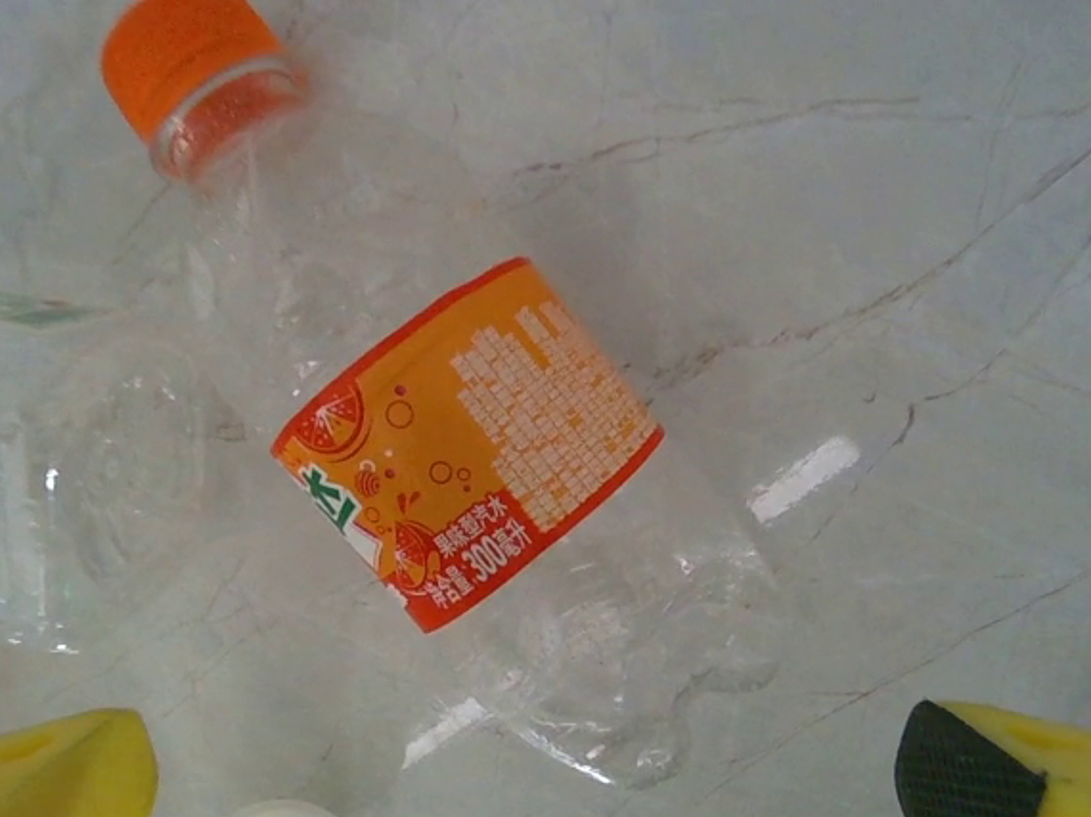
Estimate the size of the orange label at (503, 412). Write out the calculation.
Physical size: about 5.3 cm
Endpoints: (349, 540), (591, 340)
Apparent size = sqrt((591 - 349)^2 + (540 - 340)^2) = 314 px
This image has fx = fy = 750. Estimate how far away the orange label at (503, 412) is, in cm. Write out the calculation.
Distance from the camera = focal length * physical size / apparent size = 750 * 5.3 / 314 = 12.7 cm
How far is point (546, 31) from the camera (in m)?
0.15
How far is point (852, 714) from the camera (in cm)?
18.8
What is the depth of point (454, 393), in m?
0.12
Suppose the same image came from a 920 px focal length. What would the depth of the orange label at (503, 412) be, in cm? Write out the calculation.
Distance from the camera = focal length * physical size / apparent size = 920 * 5.3 / 314 = 15.5 cm
